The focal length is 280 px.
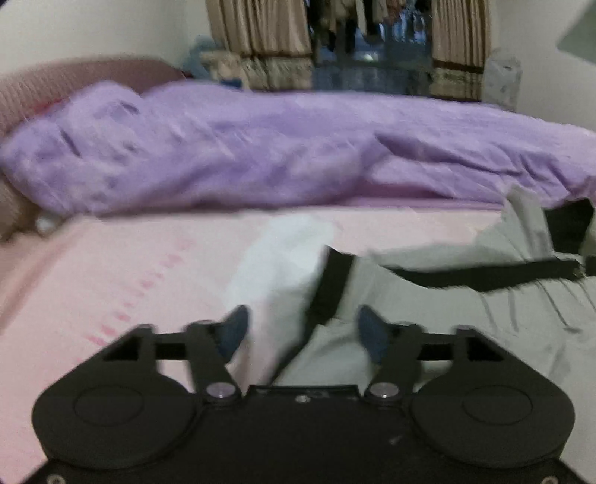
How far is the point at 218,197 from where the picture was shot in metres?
0.315

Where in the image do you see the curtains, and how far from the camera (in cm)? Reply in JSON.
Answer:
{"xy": [257, 37], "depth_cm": 176.7}

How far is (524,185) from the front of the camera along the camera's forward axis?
12.30 inches

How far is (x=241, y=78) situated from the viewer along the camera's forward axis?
189.3 cm

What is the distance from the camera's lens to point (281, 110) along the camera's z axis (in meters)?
0.522

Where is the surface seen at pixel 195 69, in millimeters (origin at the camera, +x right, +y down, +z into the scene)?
(-897, -1417, 1840)

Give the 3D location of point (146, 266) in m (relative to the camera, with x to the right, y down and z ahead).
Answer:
(-0.158, 0.025, 0.247)

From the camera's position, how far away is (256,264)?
24.0cm

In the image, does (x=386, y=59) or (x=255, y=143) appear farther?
(x=386, y=59)

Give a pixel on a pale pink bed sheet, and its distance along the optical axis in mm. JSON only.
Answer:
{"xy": [111, 268], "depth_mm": 246}

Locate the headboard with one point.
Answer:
[56, 86]

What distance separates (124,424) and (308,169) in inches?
12.34

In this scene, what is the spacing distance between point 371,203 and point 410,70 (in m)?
3.089

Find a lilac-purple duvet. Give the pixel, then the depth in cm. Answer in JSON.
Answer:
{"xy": [242, 149], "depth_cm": 34.1}

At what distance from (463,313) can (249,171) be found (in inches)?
10.59

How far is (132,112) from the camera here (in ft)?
1.905

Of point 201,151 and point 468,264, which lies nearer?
point 468,264

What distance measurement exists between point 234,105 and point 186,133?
163 mm

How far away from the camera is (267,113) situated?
51.2 centimetres

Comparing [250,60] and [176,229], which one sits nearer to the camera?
[176,229]

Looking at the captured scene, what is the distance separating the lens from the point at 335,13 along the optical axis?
2.120 metres

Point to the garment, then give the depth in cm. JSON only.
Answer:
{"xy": [428, 298], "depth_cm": 16.6}
